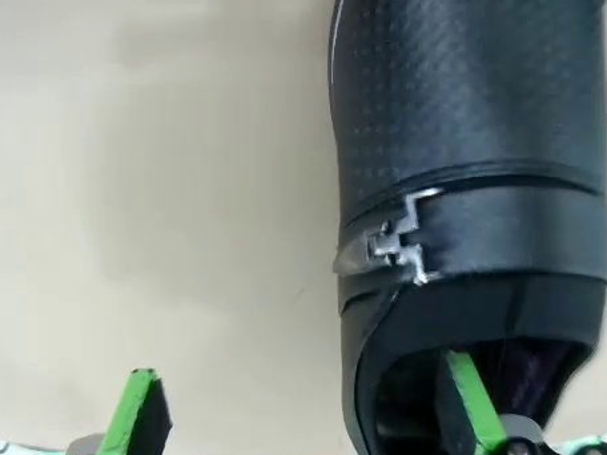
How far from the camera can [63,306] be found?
22.3 centimetres

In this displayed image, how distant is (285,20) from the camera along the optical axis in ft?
0.54

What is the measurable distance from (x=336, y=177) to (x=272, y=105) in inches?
1.52

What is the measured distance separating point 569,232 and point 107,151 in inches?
6.68

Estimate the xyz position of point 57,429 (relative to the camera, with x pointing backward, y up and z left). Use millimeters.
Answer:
(-268, -130, 161)

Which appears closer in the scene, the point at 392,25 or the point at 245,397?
the point at 392,25

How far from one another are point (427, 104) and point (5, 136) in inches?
6.84

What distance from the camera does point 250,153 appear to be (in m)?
0.19

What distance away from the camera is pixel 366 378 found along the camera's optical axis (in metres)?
0.13

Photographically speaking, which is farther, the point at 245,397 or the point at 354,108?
the point at 245,397

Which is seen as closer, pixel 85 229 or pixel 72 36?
pixel 72 36

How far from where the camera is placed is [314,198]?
0.647 feet

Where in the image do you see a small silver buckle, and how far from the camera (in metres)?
[398, 245], 0.119 metres

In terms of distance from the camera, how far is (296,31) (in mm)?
166

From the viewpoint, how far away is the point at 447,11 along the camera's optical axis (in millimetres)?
117

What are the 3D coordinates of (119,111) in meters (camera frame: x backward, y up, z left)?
(-0.179, 0.047, 0.073)

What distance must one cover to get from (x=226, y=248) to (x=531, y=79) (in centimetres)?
14.1

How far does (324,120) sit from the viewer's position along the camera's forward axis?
0.18m
